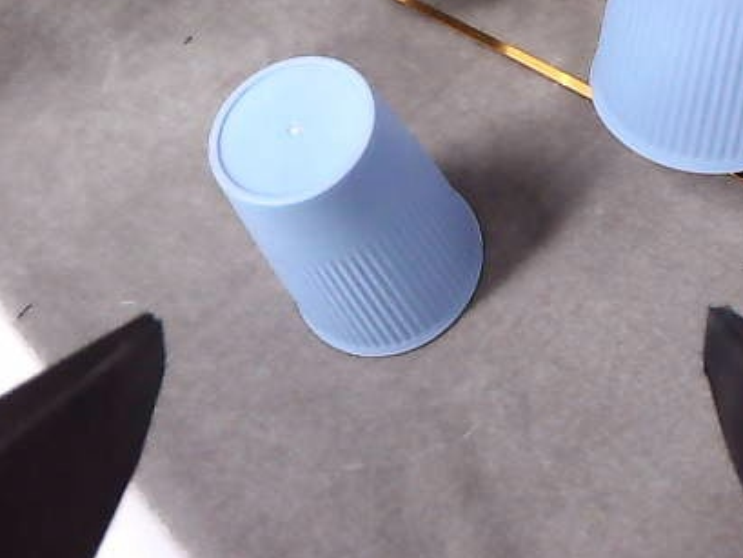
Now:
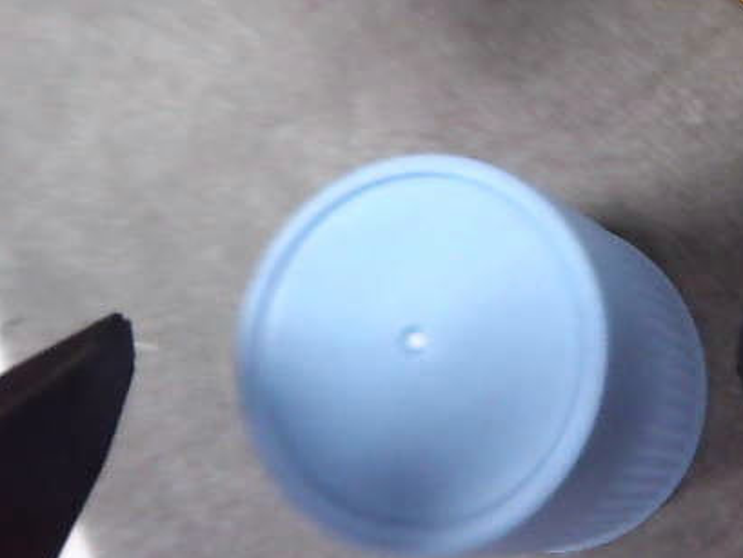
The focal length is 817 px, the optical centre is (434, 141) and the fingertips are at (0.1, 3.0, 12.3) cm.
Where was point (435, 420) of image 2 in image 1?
[301, 156]
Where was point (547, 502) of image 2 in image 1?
[349, 175]
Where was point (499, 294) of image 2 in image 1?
[332, 105]
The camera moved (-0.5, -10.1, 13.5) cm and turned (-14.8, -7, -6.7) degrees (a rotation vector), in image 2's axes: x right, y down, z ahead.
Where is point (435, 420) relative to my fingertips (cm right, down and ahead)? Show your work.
In image 1: (301, 156)
Lens distortion: small
Without the rotation = (301, 156) rotated by (14.8, 7, 6.7) degrees = (411, -68)
Shift in y = -68 - 420 = -488 px
Pixels from centre = -68 - 141 = -209 px
Depth = (focal length × move down - pixels from centre × move ahead) / shift = (817 × (-10.1) - (-209) × 13.5) / (-488) = (-8251.7 - (-2821.5)) / (-488) = -5430.2 / (-488) = 11.1 cm
Right of the camera = (x - centre x) × depth / focal length = (435 - 434) × 11.1 / 817 = 0.0 cm
Down from the camera = (y - centre y) × depth / focal length = (420 - 141) × 11.1 / 817 = 3.8 cm
Offset = (right, down, depth) - fingertips = (0.0, 3.8, 11.1) - (0.1, 3.0, 12.3) = (-0.1, 0.8, -1.2) cm
If I closed now, would that point be between the fingertips? yes
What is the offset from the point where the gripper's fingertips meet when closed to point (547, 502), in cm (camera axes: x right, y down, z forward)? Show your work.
In image 1: (349, 175)
Lens distortion: small
Without the rotation = (349, 175) rotated by (14.8, 7, 6.7) degrees = (458, -43)
Shift in y = -43 - 502 = -545 px
Pixels from centre = -43 - 141 = -184 px
Depth = (focal length × move down - pixels from centre × move ahead) / shift = (817 × (-10.1) - (-184) × 13.5) / (-545) = (-8251.7 - (-2484)) / (-545) = -5767.7 / (-545) = 10.6 cm
Right of the camera = (x - centre x) × depth / focal length = (547 - 434) × 10.6 / 817 = 1.5 cm
Down from the camera = (y - centre y) × depth / focal length = (502 - 141) × 10.6 / 817 = 4.7 cm
Offset = (right, down, depth) - fingertips = (1.5, 4.7, 10.6) - (0.1, 3.0, 12.3) = (1.4, 1.7, -1.7) cm
If I closed now, would that point be between the fingertips? yes
